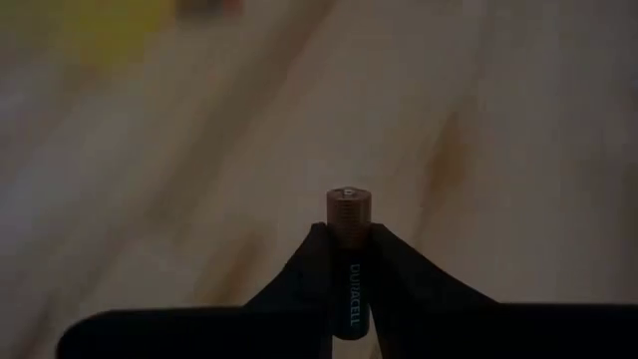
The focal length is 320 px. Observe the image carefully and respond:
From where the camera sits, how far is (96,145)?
0.175 metres

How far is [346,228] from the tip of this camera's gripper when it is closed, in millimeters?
17

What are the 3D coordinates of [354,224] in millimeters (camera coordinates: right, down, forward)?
(10, 12, 94)

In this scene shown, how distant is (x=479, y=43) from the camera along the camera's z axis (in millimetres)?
241

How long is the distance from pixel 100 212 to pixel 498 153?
0.765ft

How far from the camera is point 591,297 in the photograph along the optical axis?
7.01 inches

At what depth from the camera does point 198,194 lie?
0.565 ft

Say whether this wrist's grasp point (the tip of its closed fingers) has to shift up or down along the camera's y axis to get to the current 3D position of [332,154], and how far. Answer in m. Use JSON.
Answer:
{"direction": "up", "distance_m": 0.036}

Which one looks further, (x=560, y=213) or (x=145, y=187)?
(x=560, y=213)

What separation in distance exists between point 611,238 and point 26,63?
36.4cm

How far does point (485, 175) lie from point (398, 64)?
95mm

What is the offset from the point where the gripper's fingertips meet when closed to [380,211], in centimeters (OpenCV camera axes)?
(2.3, -0.3, 7.2)

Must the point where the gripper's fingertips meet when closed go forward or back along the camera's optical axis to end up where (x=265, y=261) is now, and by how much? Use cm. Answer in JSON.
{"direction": "forward", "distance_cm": 5.4}

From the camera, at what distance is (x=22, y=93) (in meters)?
0.181

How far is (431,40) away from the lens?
0.773 feet

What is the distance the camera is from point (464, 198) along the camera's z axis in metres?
0.191

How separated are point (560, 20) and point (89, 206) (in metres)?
0.361

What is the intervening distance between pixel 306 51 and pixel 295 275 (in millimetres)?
184

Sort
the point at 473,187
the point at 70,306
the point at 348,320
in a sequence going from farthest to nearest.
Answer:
the point at 473,187 → the point at 70,306 → the point at 348,320

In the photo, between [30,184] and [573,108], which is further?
[573,108]

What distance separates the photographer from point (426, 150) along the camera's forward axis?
200 millimetres

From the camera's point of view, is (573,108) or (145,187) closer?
(145,187)

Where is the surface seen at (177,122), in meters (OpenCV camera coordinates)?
(-0.083, -0.035, 0.186)

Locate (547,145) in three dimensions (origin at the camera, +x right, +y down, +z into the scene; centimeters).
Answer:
(15.1, -2.5, 21.3)

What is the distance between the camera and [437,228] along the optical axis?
18.2cm

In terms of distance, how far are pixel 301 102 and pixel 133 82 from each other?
102mm

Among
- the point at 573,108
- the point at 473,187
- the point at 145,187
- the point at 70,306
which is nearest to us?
the point at 70,306
